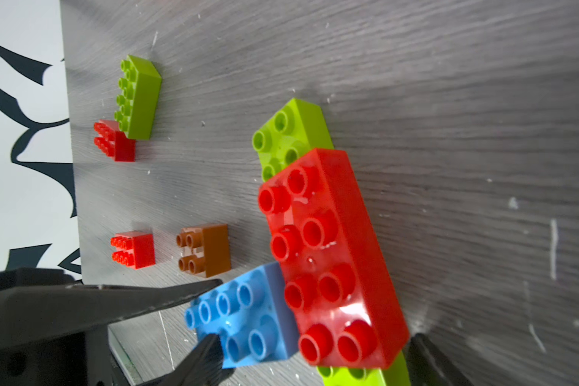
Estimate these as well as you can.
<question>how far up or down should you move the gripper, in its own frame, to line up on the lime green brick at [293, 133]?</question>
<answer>You'd move 6.4cm up.</answer>
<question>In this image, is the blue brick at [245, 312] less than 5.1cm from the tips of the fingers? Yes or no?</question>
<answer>Yes</answer>
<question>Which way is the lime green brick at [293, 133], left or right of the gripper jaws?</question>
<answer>The lime green brick at [293, 133]? left.</answer>
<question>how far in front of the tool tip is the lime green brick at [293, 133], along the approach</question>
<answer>Approx. 4.2cm.</answer>
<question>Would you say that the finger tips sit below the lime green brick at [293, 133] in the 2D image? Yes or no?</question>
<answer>Yes.</answer>
